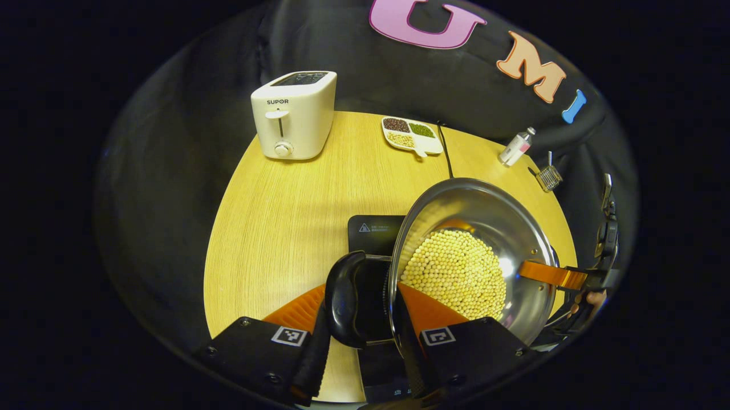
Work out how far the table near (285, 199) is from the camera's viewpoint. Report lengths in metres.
Approx. 0.279 metres.
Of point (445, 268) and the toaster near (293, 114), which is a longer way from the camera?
The toaster near (293, 114).
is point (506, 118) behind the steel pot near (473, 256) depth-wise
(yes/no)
Yes.
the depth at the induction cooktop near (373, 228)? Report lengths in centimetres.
Approx. 22.6 centimetres.
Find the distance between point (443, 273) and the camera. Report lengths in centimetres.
Approx. 18.5 centimetres.
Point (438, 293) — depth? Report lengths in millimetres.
Approx. 170 millimetres.
